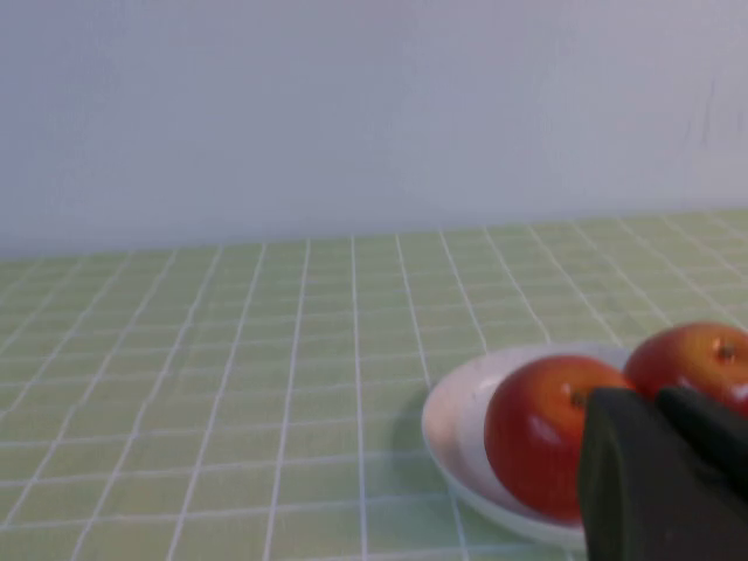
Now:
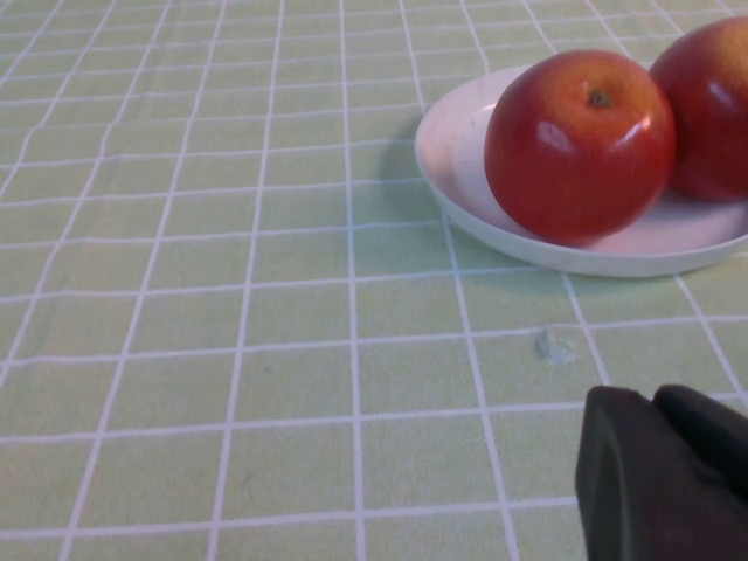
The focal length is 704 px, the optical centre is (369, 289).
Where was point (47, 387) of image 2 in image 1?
out of view
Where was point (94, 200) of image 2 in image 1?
[125, 476]
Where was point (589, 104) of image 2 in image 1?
[571, 404]
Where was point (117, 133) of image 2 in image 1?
[151, 409]
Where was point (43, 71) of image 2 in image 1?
[88, 349]
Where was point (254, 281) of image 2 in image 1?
[271, 558]
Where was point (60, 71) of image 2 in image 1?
[103, 349]
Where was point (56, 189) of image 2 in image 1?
[91, 466]
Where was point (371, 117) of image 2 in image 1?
[381, 391]
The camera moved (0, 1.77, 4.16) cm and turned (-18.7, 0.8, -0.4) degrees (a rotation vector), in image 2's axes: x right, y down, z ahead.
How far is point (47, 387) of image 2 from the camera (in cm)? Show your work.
Match in image 1: out of view, so can't triangulate
Depth ≈ 28.6 cm
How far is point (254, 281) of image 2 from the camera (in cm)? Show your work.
Match in image 1: (271, 558)
Lens distortion: small
Corrected for the turn = (271, 558) rotated by (18.7, -0.8, 0.4) degrees = (267, 316)
Parallax in y = 316 - 281 = 35 px
Pixels from centre = 316 - 289 = 27 px
Depth = (focal length · move down - pixels from centre · move ahead) / parallax = (704 · 1.77 - 27 · 4.16) / 35 = (1246.08 - 112.32) / 35 = 1133.76 / 35 = 32.4 cm
